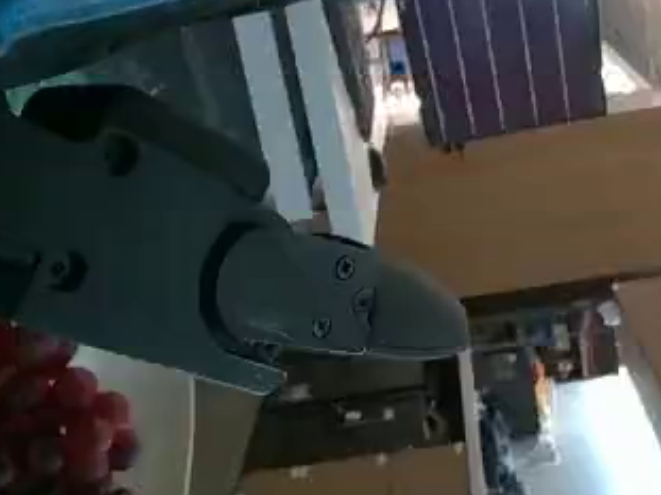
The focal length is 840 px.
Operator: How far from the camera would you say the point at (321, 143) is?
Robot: Roughly 1.464 m from the viewpoint.
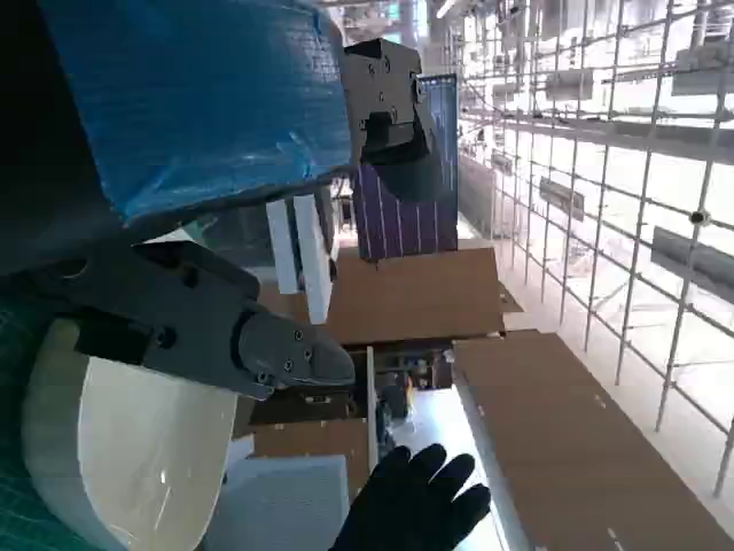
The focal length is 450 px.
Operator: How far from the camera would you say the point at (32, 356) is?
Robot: Roughly 0.265 m from the viewpoint.
